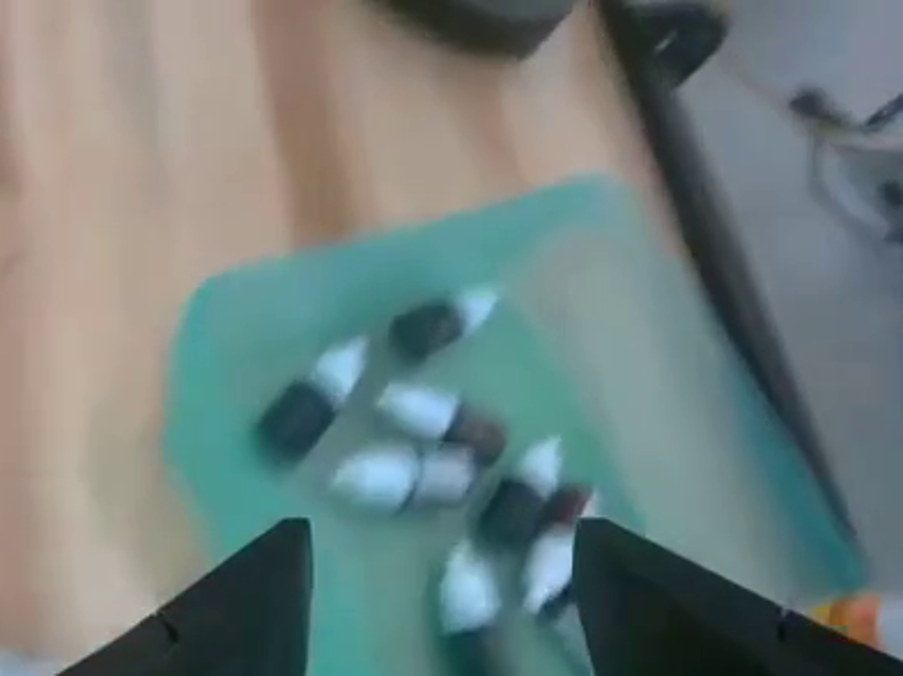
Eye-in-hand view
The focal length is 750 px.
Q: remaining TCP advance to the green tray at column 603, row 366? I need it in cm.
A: 21.9 centimeters
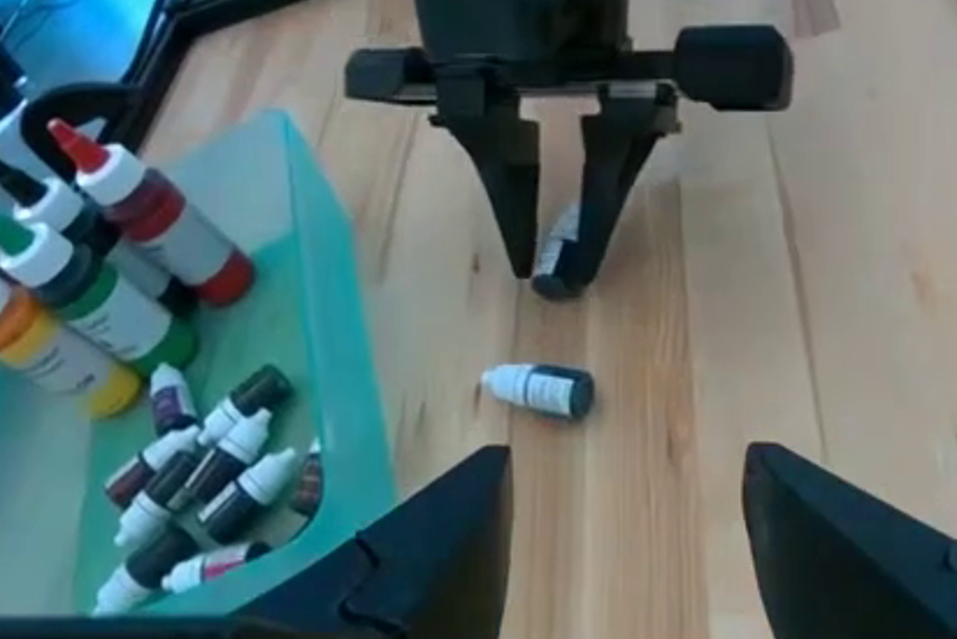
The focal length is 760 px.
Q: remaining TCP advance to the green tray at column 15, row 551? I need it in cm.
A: 19.8 centimeters
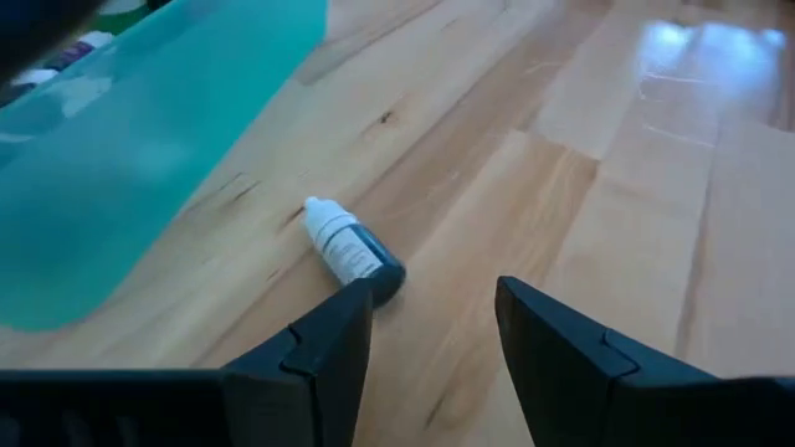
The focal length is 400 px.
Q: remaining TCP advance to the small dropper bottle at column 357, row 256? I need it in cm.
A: 1.8 centimeters
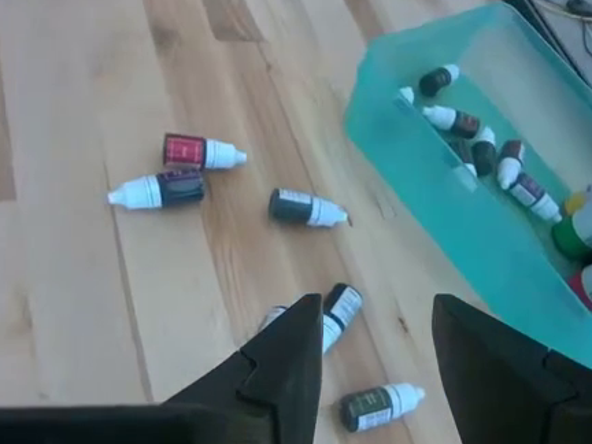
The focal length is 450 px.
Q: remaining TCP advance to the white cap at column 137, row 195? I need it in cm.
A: 13.3 centimeters
